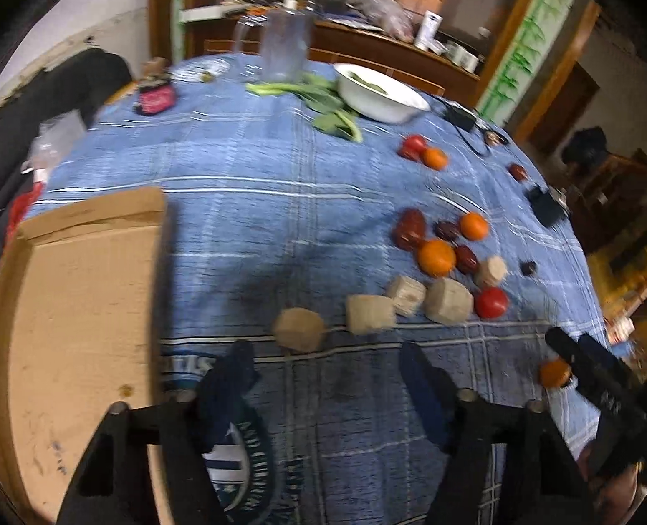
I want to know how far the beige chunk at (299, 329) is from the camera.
The beige chunk at (299, 329) sits about 14.8 centimeters away.
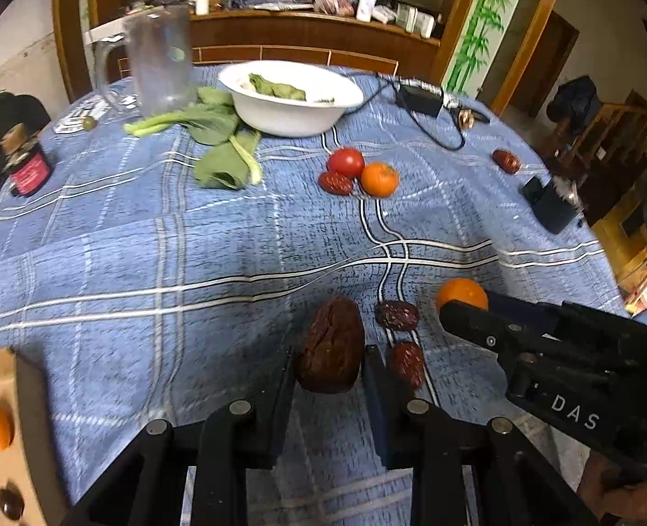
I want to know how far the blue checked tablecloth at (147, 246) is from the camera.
The blue checked tablecloth at (147, 246) sits about 17.8 centimeters away.
